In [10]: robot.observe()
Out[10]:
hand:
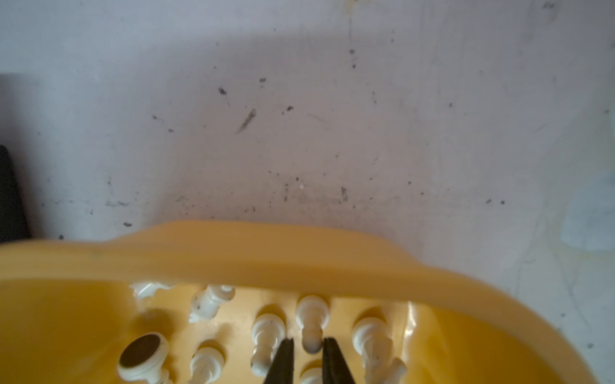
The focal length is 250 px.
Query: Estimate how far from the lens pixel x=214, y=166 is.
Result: 10.6 centimeters
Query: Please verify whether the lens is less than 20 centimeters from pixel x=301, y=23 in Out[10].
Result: yes
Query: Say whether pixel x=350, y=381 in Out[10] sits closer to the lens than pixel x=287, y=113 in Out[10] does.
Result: yes
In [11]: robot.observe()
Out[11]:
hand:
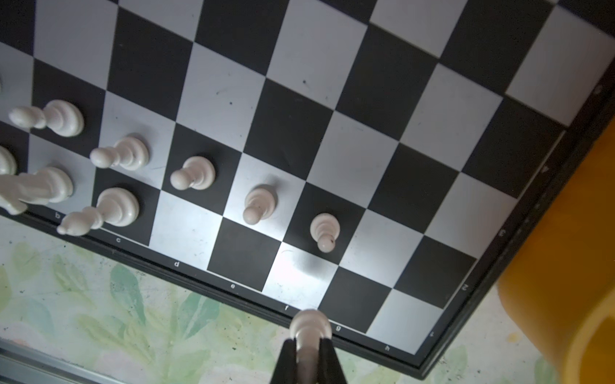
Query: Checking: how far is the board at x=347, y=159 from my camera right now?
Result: 12.7 centimeters
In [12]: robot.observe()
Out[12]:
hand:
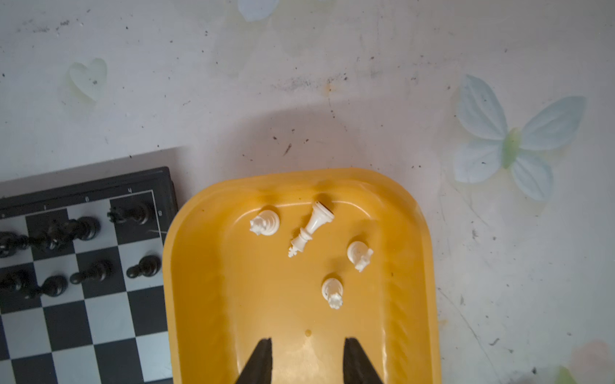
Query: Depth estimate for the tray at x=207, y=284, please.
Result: 18.3 centimeters
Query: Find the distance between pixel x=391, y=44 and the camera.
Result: 21.6 centimeters
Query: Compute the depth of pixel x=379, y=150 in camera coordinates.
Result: 21.2 centimeters
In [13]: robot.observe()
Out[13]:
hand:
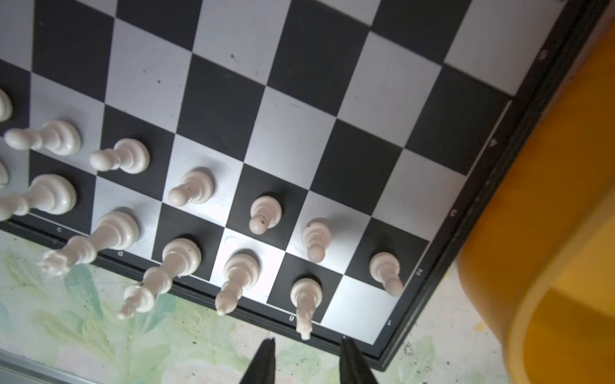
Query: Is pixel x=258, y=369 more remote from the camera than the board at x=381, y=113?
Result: no
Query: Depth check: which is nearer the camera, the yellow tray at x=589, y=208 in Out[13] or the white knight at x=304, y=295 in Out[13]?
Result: the yellow tray
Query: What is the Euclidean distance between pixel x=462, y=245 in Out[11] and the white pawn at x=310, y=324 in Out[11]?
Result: 9.5 centimeters
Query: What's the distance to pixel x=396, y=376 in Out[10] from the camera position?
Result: 8.5 centimeters
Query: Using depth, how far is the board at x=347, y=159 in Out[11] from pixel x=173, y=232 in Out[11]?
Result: 10.5 centimeters
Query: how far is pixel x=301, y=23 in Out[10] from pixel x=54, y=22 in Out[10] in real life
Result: 9.5 centimeters
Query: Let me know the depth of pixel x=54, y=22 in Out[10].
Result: 10.0 centimeters
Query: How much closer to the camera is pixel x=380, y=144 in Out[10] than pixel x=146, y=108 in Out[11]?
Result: 2.2 centimeters
